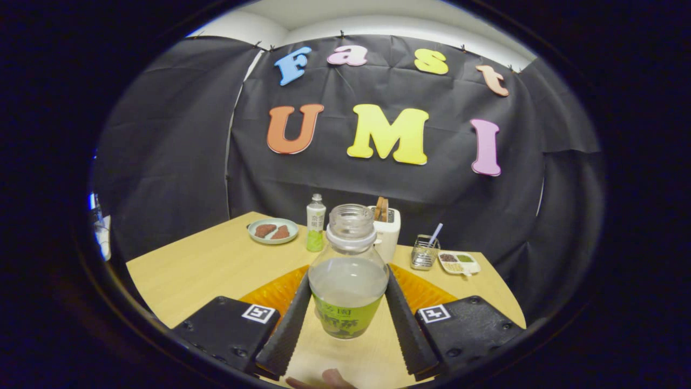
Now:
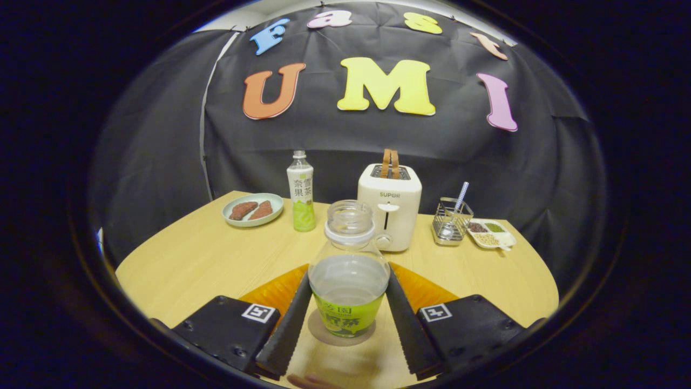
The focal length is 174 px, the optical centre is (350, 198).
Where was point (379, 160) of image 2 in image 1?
[375, 204]
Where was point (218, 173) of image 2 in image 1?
[239, 195]
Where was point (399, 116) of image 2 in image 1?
[396, 165]
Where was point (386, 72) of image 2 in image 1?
[390, 122]
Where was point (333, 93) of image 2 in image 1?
[345, 139]
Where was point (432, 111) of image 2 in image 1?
[424, 161]
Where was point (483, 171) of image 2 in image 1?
[465, 212]
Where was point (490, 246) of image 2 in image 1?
[455, 272]
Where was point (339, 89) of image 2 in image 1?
[350, 136]
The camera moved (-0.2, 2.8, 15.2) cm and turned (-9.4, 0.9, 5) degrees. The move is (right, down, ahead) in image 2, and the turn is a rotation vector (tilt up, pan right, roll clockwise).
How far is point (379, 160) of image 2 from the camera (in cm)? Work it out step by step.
Match in image 1: (375, 204)
Lens distortion: too large to triangulate
Depth by eye ≈ 53.3 cm
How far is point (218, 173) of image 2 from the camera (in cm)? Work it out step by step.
Match in image 1: (239, 195)
Lens distortion: too large to triangulate
Depth by eye ≈ 67.4 cm
